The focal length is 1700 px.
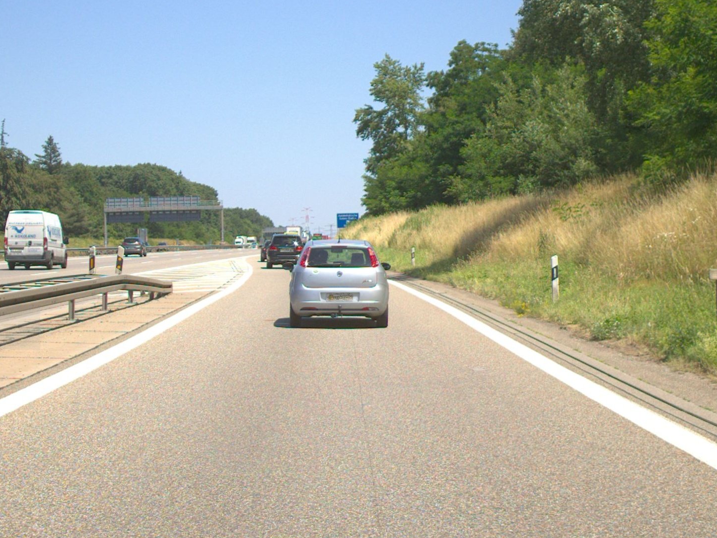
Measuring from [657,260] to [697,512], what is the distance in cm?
2213

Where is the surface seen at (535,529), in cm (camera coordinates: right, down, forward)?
(91, 133, 877)

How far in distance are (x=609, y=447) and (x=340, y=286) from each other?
14.7 m

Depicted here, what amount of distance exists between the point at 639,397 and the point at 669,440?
3.70 meters

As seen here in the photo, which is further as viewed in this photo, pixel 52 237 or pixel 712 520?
pixel 52 237

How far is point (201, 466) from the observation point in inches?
435

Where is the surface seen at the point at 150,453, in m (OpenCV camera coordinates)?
(-1.44, 1.27, 11.73)

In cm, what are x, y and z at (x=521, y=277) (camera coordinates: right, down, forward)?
(426, 24, 4475)

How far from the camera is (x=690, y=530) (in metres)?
8.88

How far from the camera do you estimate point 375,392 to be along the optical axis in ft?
54.6

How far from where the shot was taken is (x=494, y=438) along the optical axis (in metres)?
12.8

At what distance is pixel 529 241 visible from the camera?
53396mm

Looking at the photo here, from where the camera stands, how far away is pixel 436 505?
952 centimetres

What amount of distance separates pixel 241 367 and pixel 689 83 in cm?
2986

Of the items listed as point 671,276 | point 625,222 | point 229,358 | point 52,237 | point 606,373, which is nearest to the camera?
point 606,373

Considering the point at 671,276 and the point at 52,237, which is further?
the point at 52,237

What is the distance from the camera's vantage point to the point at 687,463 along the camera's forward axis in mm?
11609

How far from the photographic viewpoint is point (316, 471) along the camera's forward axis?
10862 millimetres

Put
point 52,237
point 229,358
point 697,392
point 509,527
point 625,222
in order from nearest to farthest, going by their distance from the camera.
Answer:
point 509,527, point 697,392, point 229,358, point 625,222, point 52,237

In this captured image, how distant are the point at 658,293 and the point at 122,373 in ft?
40.3

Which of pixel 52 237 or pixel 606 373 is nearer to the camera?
pixel 606 373

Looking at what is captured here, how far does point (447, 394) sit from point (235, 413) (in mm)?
2727

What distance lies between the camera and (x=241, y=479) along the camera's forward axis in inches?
413
